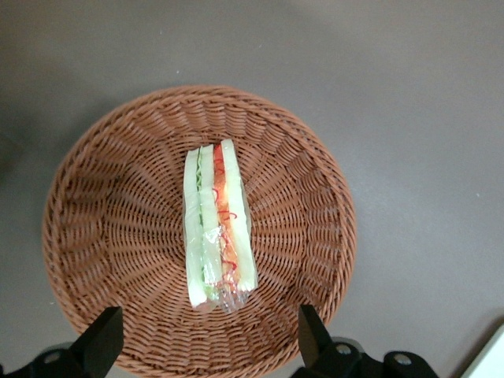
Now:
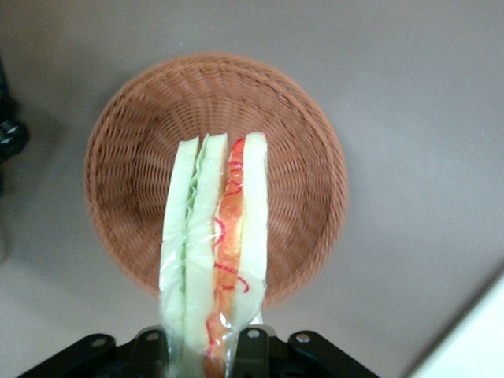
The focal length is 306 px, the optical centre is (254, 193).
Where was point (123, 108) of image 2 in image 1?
[106, 136]
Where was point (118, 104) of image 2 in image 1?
[101, 131]
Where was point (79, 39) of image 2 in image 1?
[55, 54]
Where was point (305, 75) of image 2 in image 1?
[308, 117]
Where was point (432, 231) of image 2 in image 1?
[428, 284]
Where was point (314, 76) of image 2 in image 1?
[317, 120]
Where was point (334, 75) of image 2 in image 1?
[337, 120]
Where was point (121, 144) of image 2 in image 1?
[97, 178]
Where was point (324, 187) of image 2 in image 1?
[327, 238]
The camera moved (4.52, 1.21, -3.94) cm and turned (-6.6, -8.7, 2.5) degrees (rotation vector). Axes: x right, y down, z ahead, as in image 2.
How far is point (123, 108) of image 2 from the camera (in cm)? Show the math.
Same point in image 1: (106, 136)
Lens distortion: small
Without the rotation = (106, 136) rotated by (6.6, 8.7, -2.5) degrees = (154, 109)
Shift in x = 154 - 123 = 31 px
Pixels from centre = 154 - 254 = -100 px
Depth = (focal length * move right - pixels from centre * move ahead) / shift = (306 * 4.52 - (-100) * (-3.94)) / 31 = (1383.12 - 394) / 31 = 989.12 / 31 = 31.9 cm
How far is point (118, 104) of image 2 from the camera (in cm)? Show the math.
Same point in image 1: (101, 131)
Lens distortion: small
Without the rotation = (101, 131) rotated by (6.6, 8.7, -2.5) degrees = (149, 104)
Shift in x = 149 - 118 = 31 px
Pixels from centre = 149 - 254 = -105 px
Depth = (focal length * move right - pixels from centre * move ahead) / shift = (306 * 4.52 - (-105) * (-3.94)) / 31 = (1383.12 - 413.7) / 31 = 969.42 / 31 = 31.3 cm
